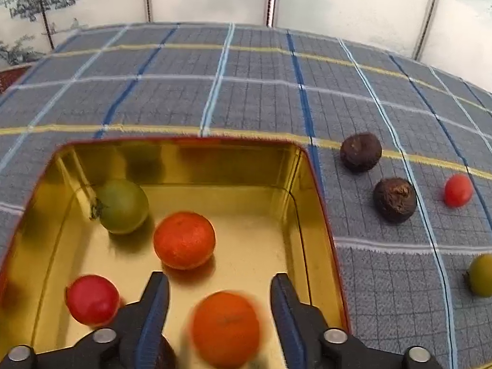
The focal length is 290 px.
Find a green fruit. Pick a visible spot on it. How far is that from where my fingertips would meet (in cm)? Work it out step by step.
Where the fingertips would meet: pixel (216, 280), depth: about 13.1 cm
Green fruit: pixel (122, 202), depth: about 17.8 cm
Forward = object depth - fingertip depth = 17.8 - 13.1 = 4.7 cm
Right of the fingertips: about -6.0 cm
Down from the fingertips: about -3.6 cm
Total distance = sqrt(forward^2 + right^2 + down^2) = sqrt(4.7^2 + (-6.0)^2 + (-3.6)^2) = 8.4 cm
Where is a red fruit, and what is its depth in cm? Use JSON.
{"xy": [93, 301], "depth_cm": 14.2}
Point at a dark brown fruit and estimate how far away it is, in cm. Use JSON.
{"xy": [395, 198], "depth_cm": 19.6}
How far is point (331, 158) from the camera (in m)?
0.250
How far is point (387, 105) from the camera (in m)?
0.318
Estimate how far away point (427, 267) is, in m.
0.180
